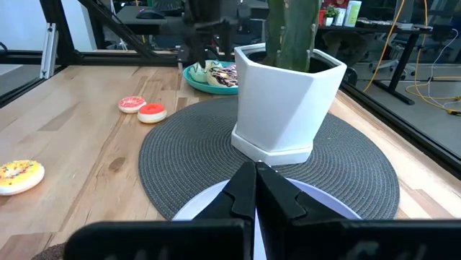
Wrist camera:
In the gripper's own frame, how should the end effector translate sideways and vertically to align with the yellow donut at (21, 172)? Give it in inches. Left 10.1 inches; down 3.4 inches.
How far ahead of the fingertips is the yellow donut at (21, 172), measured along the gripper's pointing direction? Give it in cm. Approximately 14.0 centimeters.
